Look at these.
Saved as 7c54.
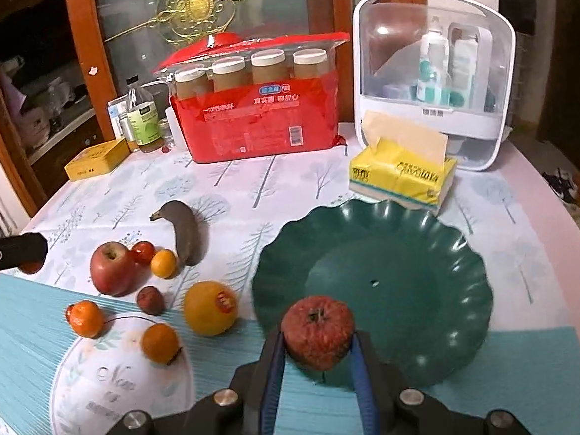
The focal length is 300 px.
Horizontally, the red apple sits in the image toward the left.
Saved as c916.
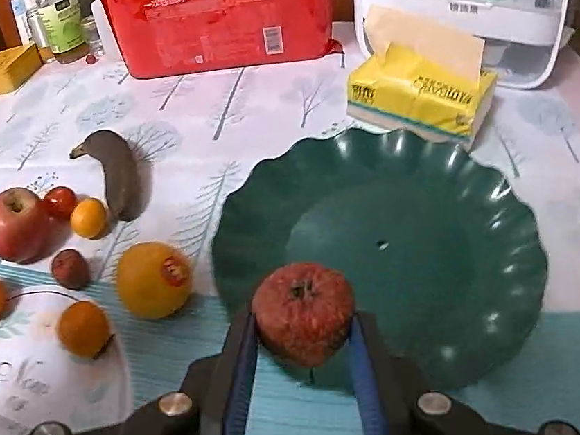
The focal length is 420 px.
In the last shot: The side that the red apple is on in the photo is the left.
